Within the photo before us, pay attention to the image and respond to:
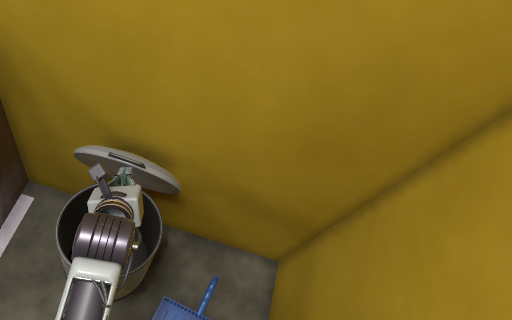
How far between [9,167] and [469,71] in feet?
3.698

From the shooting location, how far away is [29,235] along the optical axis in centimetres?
119.3

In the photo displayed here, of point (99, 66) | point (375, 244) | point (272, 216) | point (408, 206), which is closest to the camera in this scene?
point (99, 66)

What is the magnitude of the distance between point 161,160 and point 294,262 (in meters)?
0.576

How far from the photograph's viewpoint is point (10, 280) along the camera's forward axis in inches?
44.18

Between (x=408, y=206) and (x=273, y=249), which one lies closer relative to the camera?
(x=408, y=206)

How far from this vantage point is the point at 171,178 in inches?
33.06

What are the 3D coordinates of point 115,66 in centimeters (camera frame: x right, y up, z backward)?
(-26.2, 17.4, -72.6)

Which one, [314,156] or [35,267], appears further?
[35,267]

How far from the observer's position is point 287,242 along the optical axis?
4.143 ft

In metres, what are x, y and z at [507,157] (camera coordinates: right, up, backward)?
(0.387, 0.004, -0.598)

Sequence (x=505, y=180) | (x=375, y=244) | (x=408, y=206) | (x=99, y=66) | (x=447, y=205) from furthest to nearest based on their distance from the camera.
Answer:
(x=375, y=244), (x=408, y=206), (x=99, y=66), (x=447, y=205), (x=505, y=180)

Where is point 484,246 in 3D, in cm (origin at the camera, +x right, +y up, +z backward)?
(34.1, -12.9, -58.0)

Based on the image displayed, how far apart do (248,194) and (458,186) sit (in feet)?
1.716

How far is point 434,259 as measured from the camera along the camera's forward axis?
0.670 metres

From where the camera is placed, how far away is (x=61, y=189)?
1.275 metres

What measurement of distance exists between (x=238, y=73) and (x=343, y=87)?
181 millimetres

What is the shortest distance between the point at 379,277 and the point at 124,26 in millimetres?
680

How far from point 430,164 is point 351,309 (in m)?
0.359

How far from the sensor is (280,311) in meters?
1.243

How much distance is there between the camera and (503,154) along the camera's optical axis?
608 millimetres

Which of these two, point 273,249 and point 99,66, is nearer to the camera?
point 99,66

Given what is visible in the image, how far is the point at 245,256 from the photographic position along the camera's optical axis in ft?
4.575
